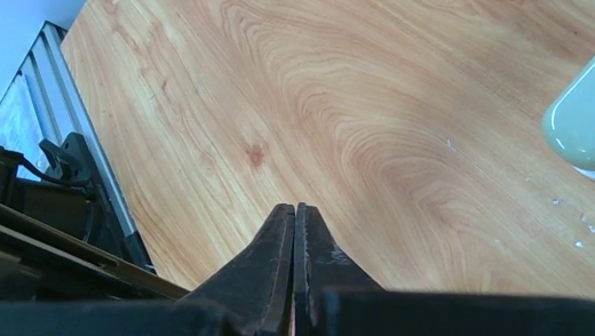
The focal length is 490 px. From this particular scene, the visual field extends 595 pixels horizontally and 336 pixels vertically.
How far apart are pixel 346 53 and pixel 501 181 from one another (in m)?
0.12

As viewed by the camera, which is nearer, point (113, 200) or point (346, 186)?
point (346, 186)

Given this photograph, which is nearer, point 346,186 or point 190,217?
point 346,186

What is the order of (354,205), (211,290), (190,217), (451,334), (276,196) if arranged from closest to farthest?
(451,334)
(211,290)
(354,205)
(276,196)
(190,217)

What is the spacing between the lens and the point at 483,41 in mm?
232

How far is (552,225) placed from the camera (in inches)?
7.70

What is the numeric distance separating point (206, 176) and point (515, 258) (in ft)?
0.67

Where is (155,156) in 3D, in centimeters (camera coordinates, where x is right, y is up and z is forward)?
(-11.1, 0.9, 38.0)

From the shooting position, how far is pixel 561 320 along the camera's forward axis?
0.03 metres

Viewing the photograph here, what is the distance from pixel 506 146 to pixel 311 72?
12.6cm

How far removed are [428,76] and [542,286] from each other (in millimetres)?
111

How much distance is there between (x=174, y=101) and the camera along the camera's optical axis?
0.38 metres

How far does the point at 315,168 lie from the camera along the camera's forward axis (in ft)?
0.91

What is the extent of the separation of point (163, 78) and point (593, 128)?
323 millimetres

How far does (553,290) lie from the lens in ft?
0.62

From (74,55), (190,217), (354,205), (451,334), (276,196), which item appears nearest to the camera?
(451,334)

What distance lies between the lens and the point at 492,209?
0.695 ft

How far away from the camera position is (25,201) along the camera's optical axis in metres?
0.35

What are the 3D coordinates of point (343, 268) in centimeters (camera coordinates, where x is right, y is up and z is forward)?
(0.9, -1.9, 9.6)

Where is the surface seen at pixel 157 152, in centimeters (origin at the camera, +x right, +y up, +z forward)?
(-10.9, 1.2, 38.0)

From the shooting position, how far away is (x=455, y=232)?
21.9 cm

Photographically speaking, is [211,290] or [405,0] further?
[405,0]

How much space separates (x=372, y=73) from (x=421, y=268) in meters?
0.11
